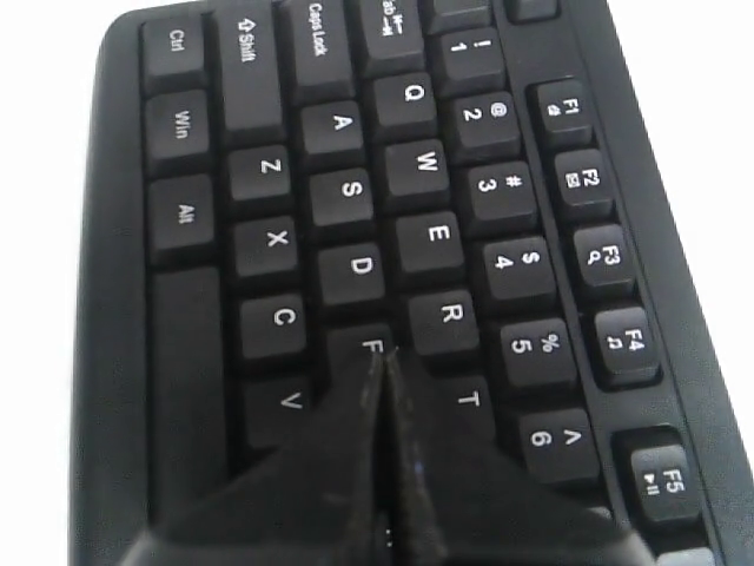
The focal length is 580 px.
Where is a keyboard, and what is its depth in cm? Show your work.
Location: (328, 179)
Endpoints: (81, 282), (690, 282)
Apparent size = 690 - 81 = 609 px
True size: about 14.2 cm
Distance from the camera = focal length * true size / apparent size = 580 * 14.2 / 609 = 13.5 cm
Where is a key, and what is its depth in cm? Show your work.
Location: (177, 124)
Endpoints: (145, 136), (209, 130)
Apparent size = sqrt((209 - 145)^2 + (136 - 130)^2) = 64 px
True size: about 1.7 cm
Distance from the camera = focal length * true size / apparent size = 580 * 1.7 / 64 = 15.4 cm
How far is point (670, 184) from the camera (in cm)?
15.9
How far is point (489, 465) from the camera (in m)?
0.073
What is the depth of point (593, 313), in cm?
12.7
